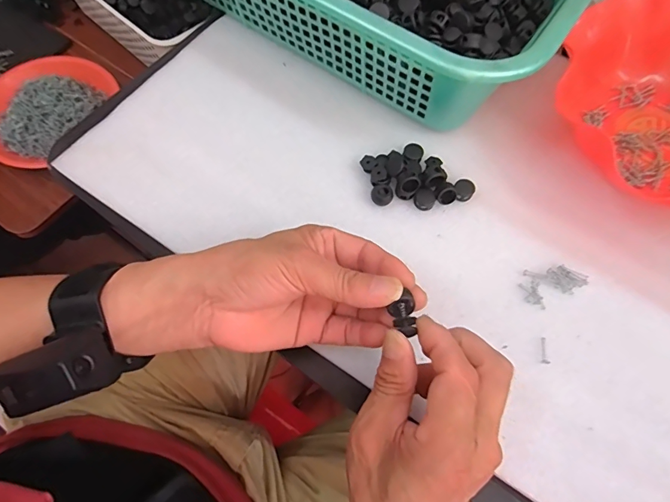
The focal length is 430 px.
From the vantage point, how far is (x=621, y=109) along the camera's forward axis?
39.6 cm

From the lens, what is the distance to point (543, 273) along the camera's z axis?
33.2 cm

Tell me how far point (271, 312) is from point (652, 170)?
1.144 ft

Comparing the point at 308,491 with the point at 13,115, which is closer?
the point at 308,491

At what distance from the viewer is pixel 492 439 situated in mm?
215

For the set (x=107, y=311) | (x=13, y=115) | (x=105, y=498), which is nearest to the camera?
(x=107, y=311)

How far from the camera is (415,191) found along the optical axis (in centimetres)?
34.3

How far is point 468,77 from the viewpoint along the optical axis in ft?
0.93

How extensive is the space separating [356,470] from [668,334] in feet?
0.84

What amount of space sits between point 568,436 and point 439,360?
0.14 meters

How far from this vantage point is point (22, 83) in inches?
24.34

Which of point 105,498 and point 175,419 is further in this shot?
point 175,419

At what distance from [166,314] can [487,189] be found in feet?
0.88

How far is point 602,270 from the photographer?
331 mm

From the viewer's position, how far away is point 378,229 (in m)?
0.34

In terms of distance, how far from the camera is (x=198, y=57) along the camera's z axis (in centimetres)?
40.2

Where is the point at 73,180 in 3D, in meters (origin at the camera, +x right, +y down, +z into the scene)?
(-0.217, -0.058, 0.353)

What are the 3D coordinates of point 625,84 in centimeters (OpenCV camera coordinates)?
(27.4, -15.7, 40.1)

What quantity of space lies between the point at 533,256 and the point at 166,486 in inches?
12.92

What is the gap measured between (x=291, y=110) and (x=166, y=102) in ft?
0.36

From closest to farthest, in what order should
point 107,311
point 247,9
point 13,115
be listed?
point 107,311 → point 247,9 → point 13,115

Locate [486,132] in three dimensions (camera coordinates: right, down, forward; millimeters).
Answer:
(135, -105, 378)

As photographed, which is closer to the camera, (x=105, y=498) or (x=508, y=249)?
(x=105, y=498)
